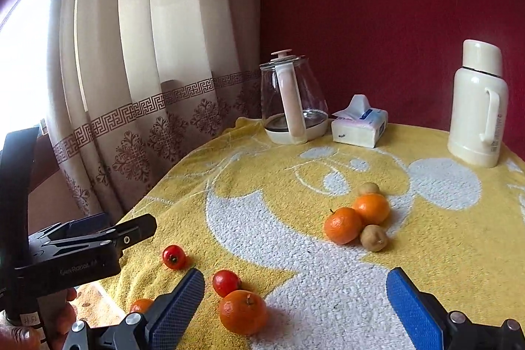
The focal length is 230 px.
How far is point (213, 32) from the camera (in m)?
0.643
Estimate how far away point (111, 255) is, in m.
0.099
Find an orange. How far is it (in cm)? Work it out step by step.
Pixel: (344, 225)
Edge pixels: (333, 242), (352, 209)
Size in pixels = sqrt((352 - 333)^2 + (242 - 209)^2) = 38 px
Actual size: about 3.9 cm
Depth = focal length * actual size / size in pixels = 230 * 3.9 / 38 = 23.6 cm
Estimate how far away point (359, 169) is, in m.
0.342
